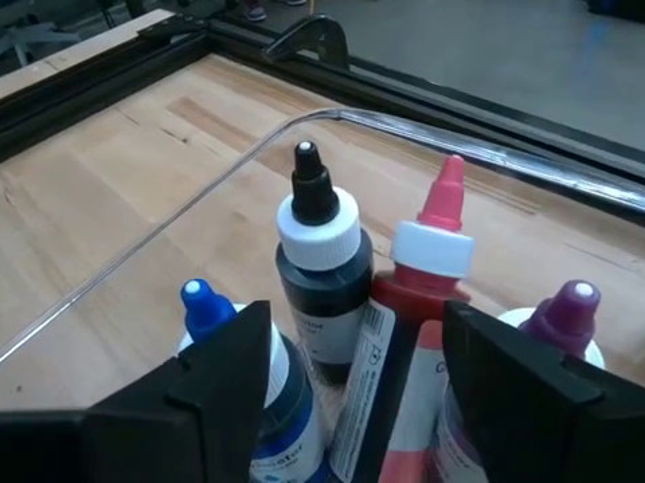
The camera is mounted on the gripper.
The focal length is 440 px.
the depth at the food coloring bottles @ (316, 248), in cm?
13.1
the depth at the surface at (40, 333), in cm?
24.3
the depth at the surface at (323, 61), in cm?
39.0
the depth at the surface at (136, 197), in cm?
31.4
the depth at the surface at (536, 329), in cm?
10.9
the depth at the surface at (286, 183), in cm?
30.5
